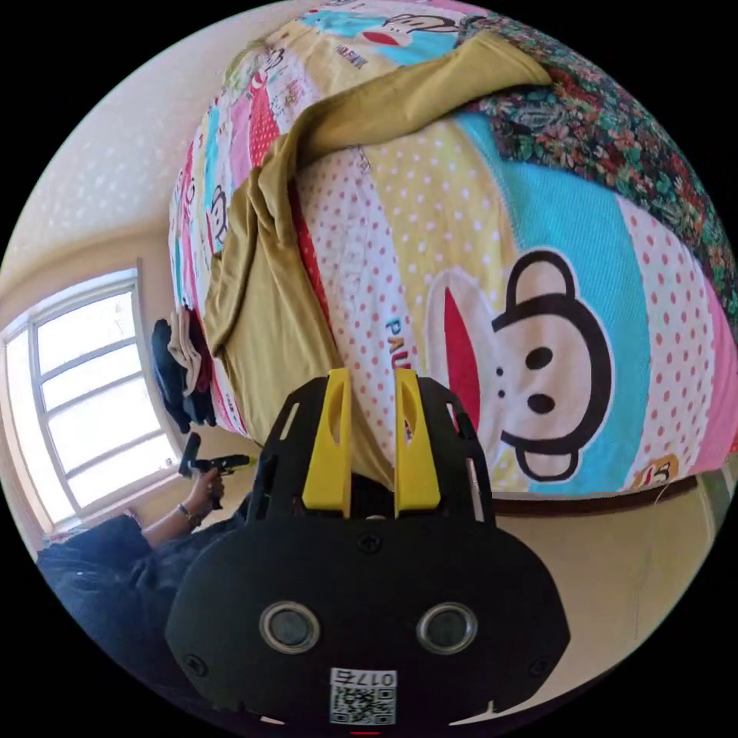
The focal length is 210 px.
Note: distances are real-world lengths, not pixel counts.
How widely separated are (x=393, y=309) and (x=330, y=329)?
11.2 centimetres

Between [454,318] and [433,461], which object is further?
[454,318]

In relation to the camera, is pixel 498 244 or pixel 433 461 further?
pixel 498 244

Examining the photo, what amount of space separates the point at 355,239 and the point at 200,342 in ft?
2.866

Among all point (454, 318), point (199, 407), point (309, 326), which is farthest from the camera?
point (199, 407)

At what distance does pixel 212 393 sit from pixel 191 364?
22.5 centimetres

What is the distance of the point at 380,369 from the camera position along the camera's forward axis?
281mm

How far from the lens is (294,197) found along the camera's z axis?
0.868 ft

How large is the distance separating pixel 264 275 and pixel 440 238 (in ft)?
1.062

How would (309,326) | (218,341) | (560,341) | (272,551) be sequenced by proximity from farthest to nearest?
(218,341) > (309,326) > (560,341) > (272,551)

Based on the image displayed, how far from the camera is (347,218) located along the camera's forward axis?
0.236 meters

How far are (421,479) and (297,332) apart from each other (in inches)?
12.64

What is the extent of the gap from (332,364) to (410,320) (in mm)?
135

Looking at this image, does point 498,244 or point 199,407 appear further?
point 199,407

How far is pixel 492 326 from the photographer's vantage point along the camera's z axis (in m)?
0.184

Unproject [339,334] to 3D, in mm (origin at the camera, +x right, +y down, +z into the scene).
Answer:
(-46, -62, 305)

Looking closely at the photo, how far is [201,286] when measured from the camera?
24.52 inches

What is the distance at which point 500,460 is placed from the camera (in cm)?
20.6

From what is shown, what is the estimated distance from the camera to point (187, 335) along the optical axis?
0.714 meters

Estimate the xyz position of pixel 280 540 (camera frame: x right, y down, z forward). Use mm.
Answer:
(-24, 42, 43)

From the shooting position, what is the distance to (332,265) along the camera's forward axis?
274 millimetres

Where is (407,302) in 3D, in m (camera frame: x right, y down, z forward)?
(0.041, -0.083, 0.228)

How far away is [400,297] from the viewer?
23.1 centimetres
